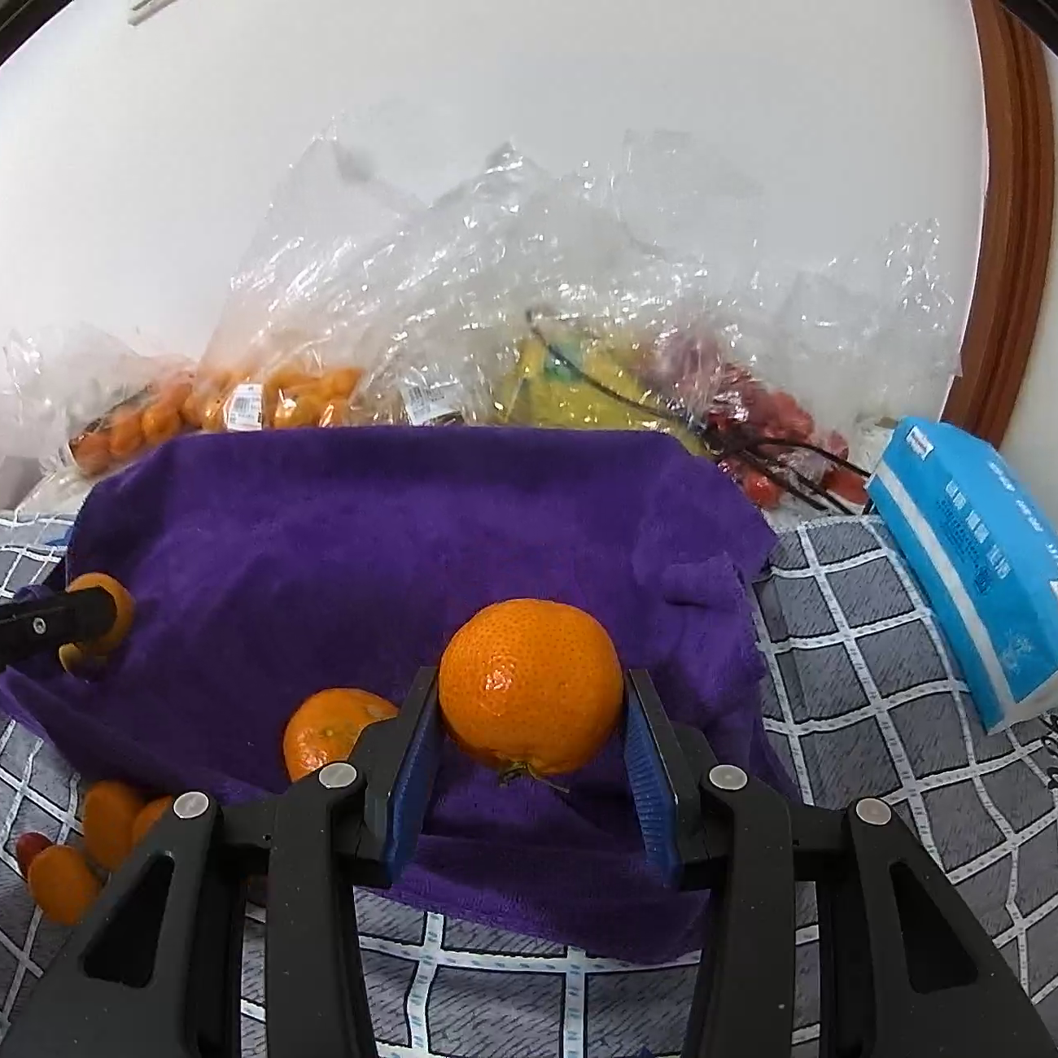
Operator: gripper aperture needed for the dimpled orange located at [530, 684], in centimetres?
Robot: My estimate is 4.0 cm.
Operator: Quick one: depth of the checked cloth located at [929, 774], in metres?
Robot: Maybe 0.127 m.
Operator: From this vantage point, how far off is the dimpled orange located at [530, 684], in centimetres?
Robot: Roughly 9.7 cm from the viewpoint.
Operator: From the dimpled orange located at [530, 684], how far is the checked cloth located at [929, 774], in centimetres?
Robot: Straight line: 15.8 cm.
